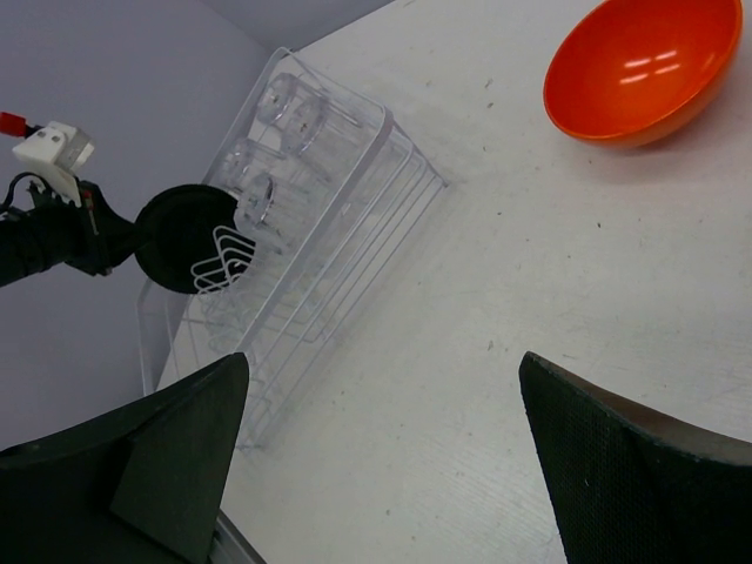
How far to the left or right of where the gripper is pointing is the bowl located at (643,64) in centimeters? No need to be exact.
17 centimetres to the right, more or less.

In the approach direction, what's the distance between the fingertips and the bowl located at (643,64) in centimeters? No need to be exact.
About 23 centimetres, forward only.

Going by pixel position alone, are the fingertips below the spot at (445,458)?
No.

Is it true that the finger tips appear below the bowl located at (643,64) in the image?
Yes.

